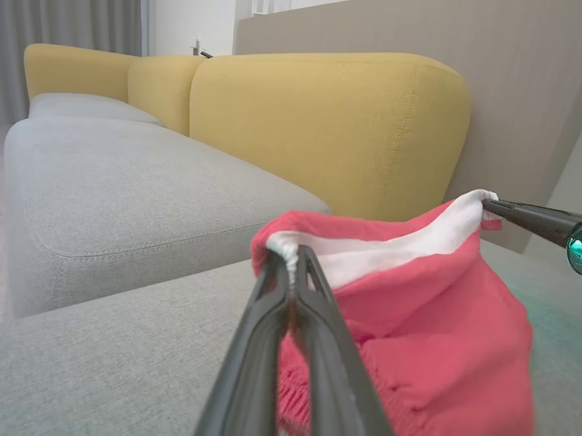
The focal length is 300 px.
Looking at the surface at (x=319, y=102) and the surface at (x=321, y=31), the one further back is the surface at (x=321, y=31).
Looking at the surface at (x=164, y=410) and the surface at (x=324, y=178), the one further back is the surface at (x=324, y=178).
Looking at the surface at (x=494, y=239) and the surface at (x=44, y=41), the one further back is the surface at (x=44, y=41).
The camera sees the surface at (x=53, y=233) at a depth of fifteen inches.
